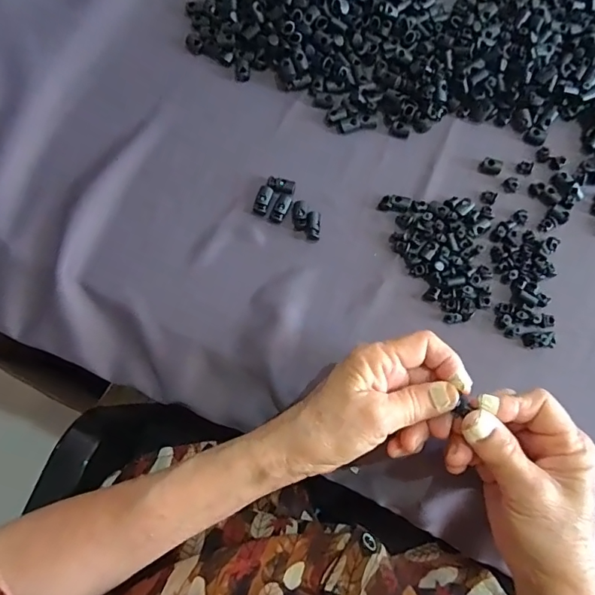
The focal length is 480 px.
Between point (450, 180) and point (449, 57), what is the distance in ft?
0.318

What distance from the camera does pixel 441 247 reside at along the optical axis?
34.2cm

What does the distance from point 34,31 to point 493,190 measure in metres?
0.375

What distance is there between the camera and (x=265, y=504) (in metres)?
0.391

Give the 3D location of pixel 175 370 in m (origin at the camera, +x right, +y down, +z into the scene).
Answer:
(-0.086, 0.053, 0.341)

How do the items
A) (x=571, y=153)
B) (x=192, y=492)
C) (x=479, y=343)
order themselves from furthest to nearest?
(x=571, y=153) → (x=479, y=343) → (x=192, y=492)

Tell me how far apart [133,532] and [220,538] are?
3.12 inches

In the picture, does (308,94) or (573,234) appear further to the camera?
(308,94)

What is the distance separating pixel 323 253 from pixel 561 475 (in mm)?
205

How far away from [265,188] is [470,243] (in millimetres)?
157

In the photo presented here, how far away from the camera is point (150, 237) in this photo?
35.6cm

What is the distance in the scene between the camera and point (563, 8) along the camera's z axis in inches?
15.07

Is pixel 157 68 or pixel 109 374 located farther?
pixel 157 68

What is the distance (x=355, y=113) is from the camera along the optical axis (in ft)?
1.227

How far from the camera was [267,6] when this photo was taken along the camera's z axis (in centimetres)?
38.2

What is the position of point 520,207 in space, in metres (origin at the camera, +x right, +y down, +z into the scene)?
(0.169, -0.067, 0.353)

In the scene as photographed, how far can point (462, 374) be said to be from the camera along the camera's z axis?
0.274 meters

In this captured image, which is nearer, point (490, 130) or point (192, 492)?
point (192, 492)

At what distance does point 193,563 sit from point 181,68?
0.367 m

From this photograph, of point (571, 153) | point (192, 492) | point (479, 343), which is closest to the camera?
point (192, 492)

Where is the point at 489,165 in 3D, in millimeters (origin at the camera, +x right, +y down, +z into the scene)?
(146, -100, 359)

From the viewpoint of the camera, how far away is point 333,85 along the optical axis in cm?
38.0

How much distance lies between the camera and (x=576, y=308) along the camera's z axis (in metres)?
0.334
